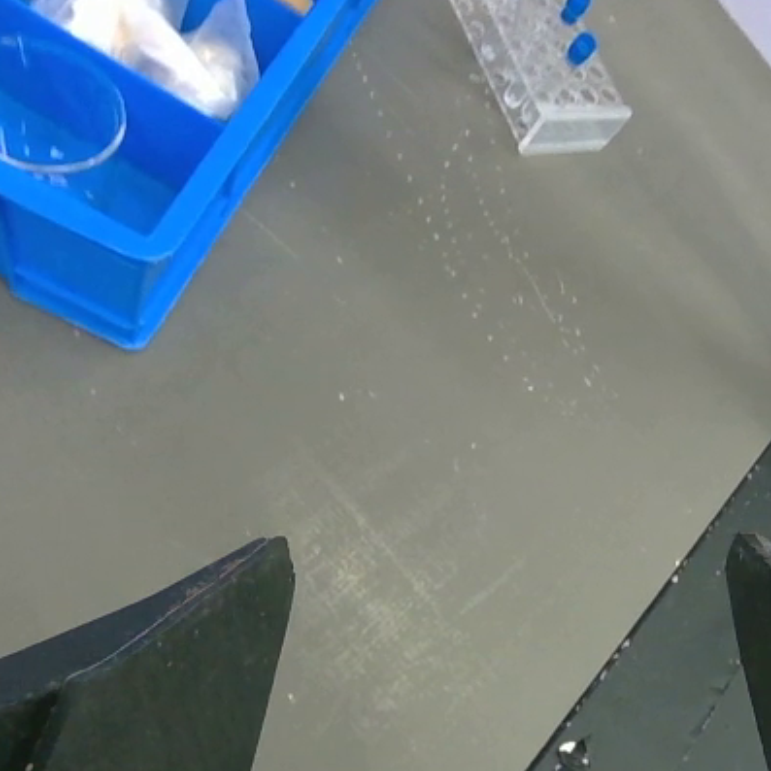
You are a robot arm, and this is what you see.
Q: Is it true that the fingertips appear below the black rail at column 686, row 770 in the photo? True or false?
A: False.
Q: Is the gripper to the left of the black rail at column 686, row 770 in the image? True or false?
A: True.
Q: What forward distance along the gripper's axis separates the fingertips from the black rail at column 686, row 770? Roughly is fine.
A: 5 cm.
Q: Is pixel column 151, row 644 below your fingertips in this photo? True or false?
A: True.
